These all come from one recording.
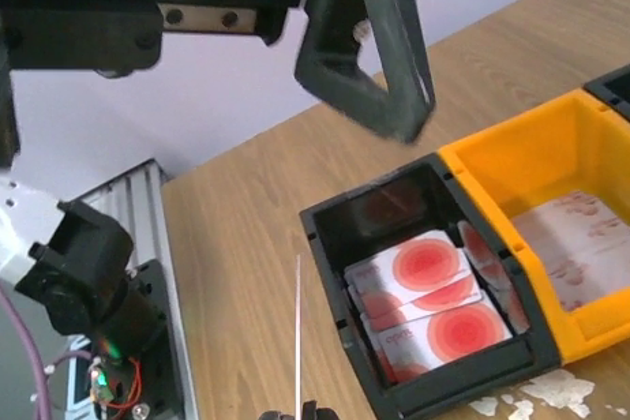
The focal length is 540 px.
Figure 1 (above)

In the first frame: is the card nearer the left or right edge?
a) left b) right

b) right

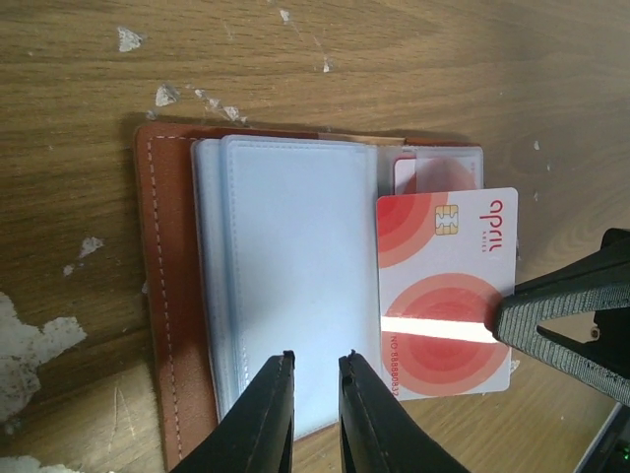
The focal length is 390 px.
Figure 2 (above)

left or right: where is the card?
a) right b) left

a) right

